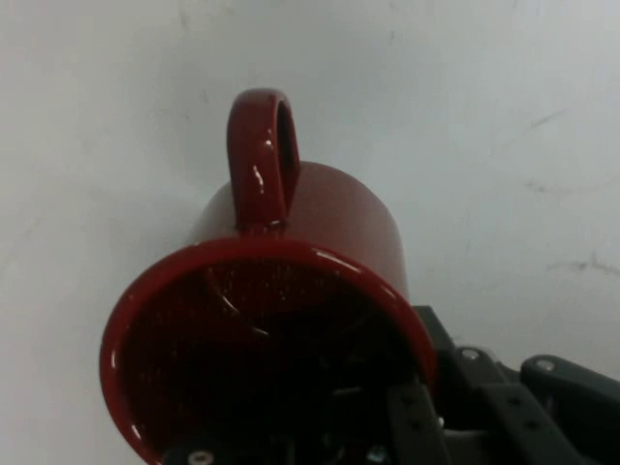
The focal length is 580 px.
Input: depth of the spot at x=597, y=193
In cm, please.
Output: Close to 30.8 cm.
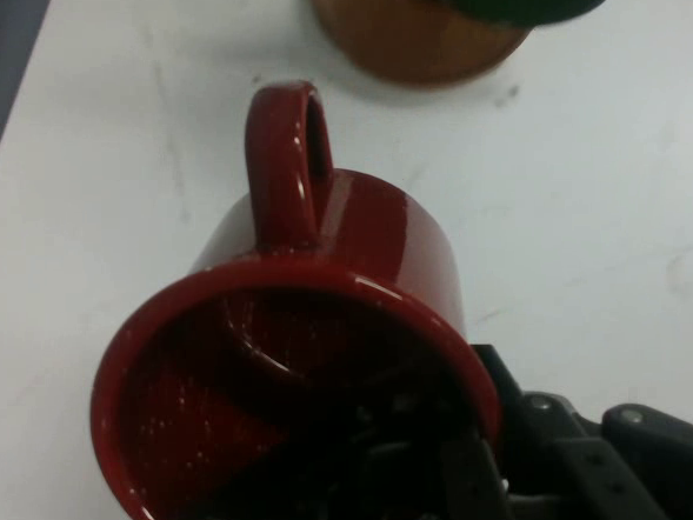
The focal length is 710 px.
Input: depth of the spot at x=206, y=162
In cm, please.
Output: Close to 46.2 cm.
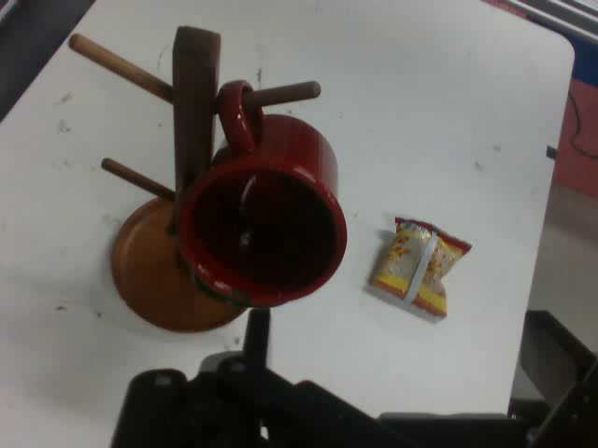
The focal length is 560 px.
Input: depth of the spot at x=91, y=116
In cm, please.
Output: Close to 60.9 cm.
